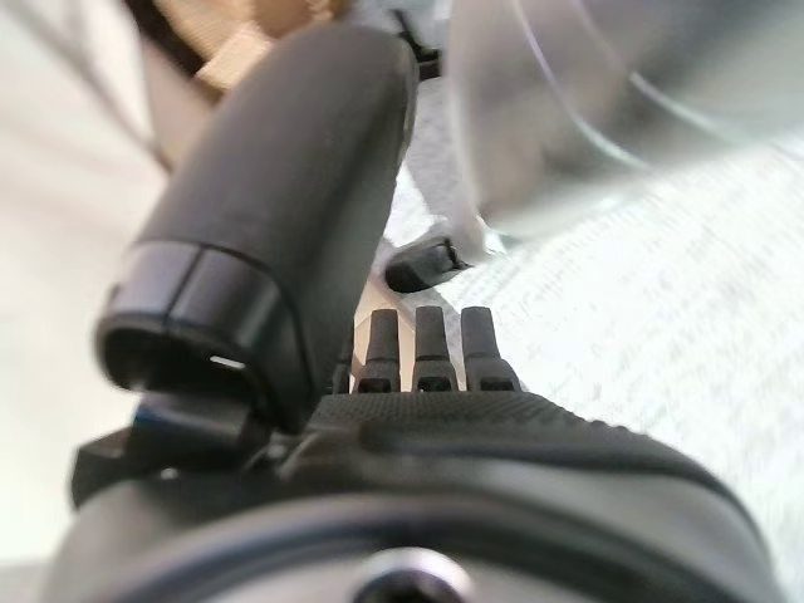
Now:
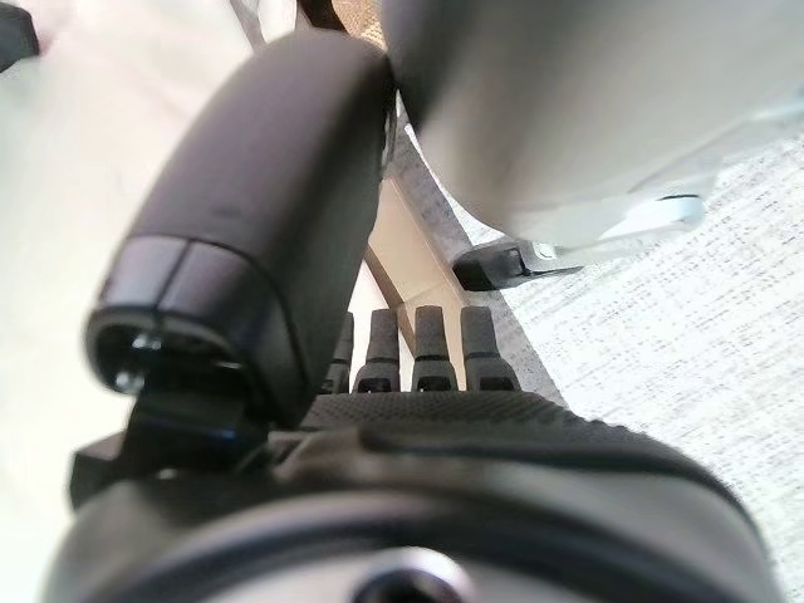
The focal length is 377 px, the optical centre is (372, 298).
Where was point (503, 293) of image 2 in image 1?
[438, 290]
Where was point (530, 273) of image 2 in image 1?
[462, 265]
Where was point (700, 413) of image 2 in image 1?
[643, 362]
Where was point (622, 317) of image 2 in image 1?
[555, 290]
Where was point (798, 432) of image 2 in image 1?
[731, 358]
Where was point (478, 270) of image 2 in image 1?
[407, 271]
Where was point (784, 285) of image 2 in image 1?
[688, 228]
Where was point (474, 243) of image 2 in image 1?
[397, 245]
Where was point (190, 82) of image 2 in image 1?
[31, 164]
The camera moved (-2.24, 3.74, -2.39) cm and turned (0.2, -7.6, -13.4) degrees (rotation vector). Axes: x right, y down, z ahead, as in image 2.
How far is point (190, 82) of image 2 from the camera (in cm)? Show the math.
In image 1: (31, 164)
Lens distortion: small
Without the rotation = (31, 164) rotated by (-0.2, 7.6, 13.4) degrees = (147, 115)
Disparity in x = 147 - 190 = -43 px
Pixels from centre = 147 - 372 = -225 px
Depth = (focal length · move right - pixels from centre · move ahead) / disparity = (377 · (-2.24) - (-225) · (-2.39)) / (-43) = (-844.48 - 537.75) / (-43) = -1382.23 / (-43) = 32.1 cm
